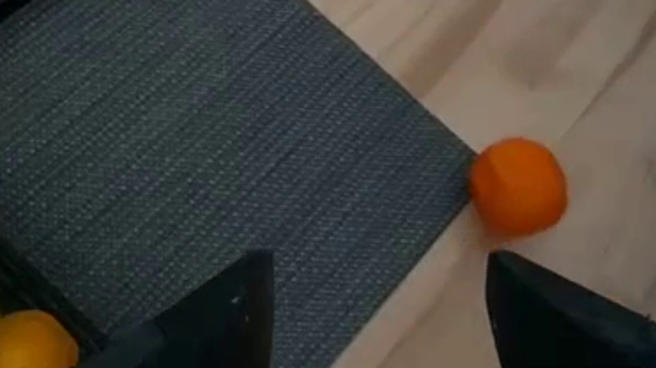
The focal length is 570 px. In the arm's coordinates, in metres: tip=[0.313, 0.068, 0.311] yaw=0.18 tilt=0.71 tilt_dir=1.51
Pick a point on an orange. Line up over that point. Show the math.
Orange: pixel (518, 188)
Spot straight below the gripper: (259, 353)
Offset right in the picture ~ 0.175 m
Offset up in the picture ~ 0.112 m
Picture right, in the arm's axes = (cos(yaw), sin(yaw)) = (cos(0.18), sin(0.18)) = (0.984, 0.179)
Picture up, in the arm's axes = (-sin(yaw), cos(yaw)) = (-0.179, 0.984)
Move = offset right * picture right + offset up * picture up = 0.175 * (0.984, 0.179) + 0.112 * (-0.179, 0.984) = (0.152, 0.142) m
New position = tip + move = (0.313, 0.068) + (0.152, 0.142) = (0.465, 0.210) m
Length of the move = sqrt(0.152**2 + 0.142**2) = 0.208 m
Already lined up (within 0.02 m)? 0.208 >= 0.02, so no
